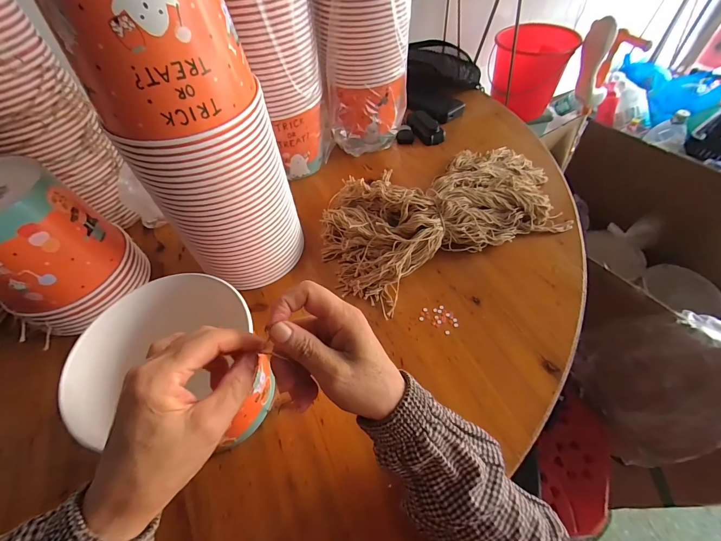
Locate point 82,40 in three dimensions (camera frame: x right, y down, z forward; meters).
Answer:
(-0.207, -0.171, 0.242)

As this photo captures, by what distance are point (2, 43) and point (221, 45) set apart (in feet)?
1.065

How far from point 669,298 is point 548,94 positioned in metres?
0.937

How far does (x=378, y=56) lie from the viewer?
0.537 m

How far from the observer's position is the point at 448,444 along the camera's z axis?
9.77 inches

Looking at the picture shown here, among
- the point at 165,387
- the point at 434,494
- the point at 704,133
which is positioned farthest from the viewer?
the point at 704,133

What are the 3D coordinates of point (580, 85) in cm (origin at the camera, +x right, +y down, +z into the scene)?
(87.7, -73.5, 129.2)

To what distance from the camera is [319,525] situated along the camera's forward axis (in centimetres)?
31.5

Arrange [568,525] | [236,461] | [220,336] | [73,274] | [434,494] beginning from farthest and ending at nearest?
1. [568,525]
2. [73,274]
3. [236,461]
4. [434,494]
5. [220,336]

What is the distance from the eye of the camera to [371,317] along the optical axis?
44.7cm

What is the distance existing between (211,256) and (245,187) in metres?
0.103

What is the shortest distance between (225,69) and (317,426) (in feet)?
1.228

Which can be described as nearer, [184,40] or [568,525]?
[184,40]

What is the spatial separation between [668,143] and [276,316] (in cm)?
191.8

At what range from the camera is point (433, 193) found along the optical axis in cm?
50.7

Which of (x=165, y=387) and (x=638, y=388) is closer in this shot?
(x=165, y=387)

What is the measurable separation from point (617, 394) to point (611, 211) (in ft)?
2.715

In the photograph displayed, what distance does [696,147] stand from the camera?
1391 millimetres

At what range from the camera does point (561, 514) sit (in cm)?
53.2

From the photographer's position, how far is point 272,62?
0.455 m

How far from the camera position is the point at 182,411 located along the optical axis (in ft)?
0.633

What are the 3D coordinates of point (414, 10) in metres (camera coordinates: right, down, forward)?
(0.215, -1.026, 1.280)
